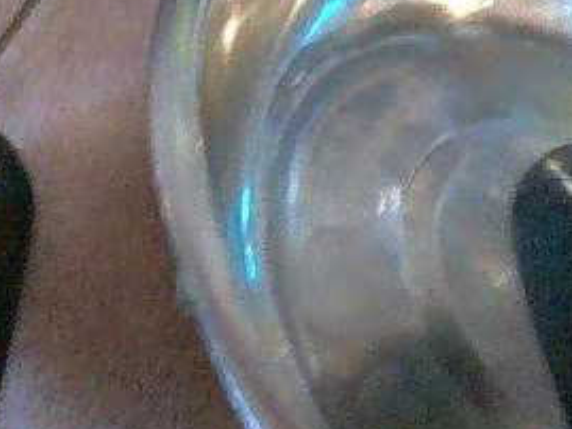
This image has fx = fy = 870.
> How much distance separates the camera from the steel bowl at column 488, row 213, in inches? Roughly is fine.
Around 6 in
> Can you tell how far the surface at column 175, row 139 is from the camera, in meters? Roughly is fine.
Around 0.09 m
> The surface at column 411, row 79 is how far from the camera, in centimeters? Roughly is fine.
Around 15 cm
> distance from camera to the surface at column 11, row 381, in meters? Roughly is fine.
Around 0.10 m
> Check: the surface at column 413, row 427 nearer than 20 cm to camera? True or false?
True
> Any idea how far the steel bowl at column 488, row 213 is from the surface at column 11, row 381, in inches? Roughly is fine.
Around 3 in
